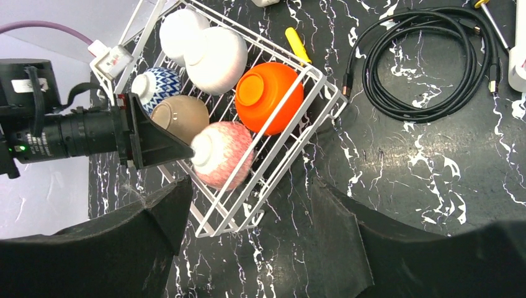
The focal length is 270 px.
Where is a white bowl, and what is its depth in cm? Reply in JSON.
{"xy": [216, 53], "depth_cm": 42.7}
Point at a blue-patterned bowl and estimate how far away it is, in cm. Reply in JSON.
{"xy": [156, 85], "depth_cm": 52.0}
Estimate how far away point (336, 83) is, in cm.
41.4
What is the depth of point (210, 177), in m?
0.40
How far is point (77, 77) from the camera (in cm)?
86.7
